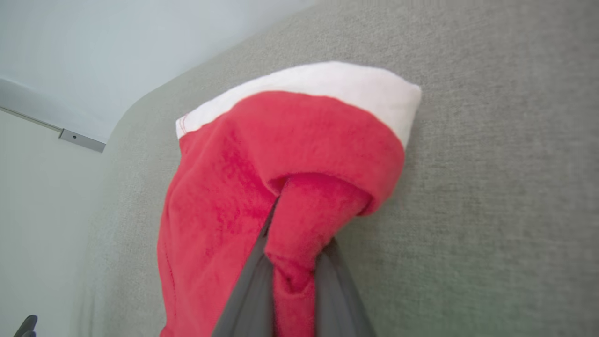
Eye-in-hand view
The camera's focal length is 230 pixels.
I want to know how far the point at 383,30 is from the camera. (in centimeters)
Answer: about 15.4 cm
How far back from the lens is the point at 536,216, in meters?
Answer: about 0.079 m
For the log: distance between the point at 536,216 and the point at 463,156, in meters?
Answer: about 0.035 m
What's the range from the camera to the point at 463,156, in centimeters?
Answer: about 10.0 cm
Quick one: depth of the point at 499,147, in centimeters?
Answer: about 9.2 cm
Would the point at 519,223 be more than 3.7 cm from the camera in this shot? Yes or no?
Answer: yes
